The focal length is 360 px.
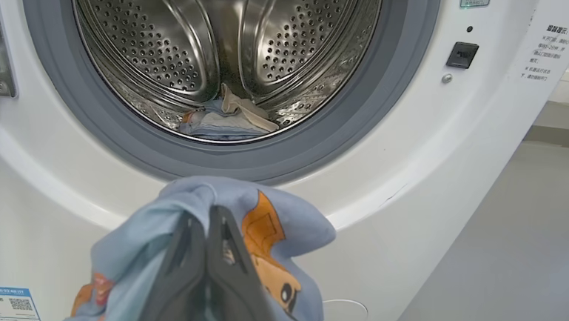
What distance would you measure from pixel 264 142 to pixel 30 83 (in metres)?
0.236

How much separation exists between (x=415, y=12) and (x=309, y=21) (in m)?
0.356

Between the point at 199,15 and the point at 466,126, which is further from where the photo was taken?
the point at 199,15

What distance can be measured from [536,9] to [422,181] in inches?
6.90

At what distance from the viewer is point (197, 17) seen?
0.596 metres

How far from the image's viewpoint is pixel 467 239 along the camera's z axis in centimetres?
88.0

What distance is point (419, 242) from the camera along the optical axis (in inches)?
18.21

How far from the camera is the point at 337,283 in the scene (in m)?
0.482

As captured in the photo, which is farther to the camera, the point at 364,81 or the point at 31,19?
the point at 364,81

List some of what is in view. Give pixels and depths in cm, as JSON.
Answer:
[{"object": "steel drum", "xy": [158, 18], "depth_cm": 59.5}]

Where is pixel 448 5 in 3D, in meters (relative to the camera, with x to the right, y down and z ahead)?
(0.132, -0.126, 0.319)

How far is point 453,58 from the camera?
347 mm

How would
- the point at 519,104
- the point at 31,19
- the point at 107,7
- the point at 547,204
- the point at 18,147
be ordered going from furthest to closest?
1. the point at 547,204
2. the point at 107,7
3. the point at 519,104
4. the point at 18,147
5. the point at 31,19

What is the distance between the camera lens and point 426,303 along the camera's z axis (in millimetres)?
705

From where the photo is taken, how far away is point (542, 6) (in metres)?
0.315

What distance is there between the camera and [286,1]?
1.995 ft

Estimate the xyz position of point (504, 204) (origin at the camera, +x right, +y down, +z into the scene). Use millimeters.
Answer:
(551, 111, 1034)

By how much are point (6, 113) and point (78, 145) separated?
0.069 metres
